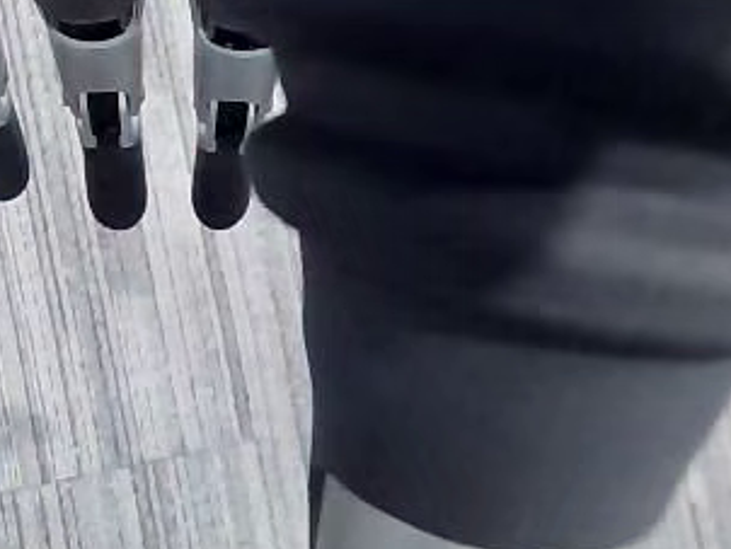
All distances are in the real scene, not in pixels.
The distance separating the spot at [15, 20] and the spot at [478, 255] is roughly 19 inches.
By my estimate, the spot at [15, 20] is 17 inches from the camera.
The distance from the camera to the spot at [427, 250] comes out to 2 inches.
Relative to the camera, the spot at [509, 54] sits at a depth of 2 inches.
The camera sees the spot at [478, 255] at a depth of 2 inches.
